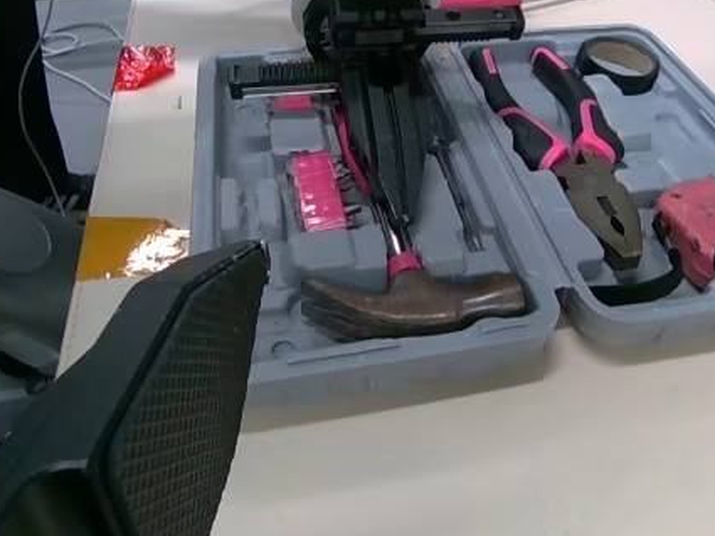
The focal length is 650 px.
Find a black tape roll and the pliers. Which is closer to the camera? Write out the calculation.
Black tape roll: at (631, 68), depth ≈ 35.1 cm
Pliers: at (582, 165), depth ≈ 28.4 cm
Compare the depths: 28.4 < 35.1
Closer to the camera: pliers
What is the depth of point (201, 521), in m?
0.074
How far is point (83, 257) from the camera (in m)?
0.250
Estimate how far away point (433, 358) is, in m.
0.208
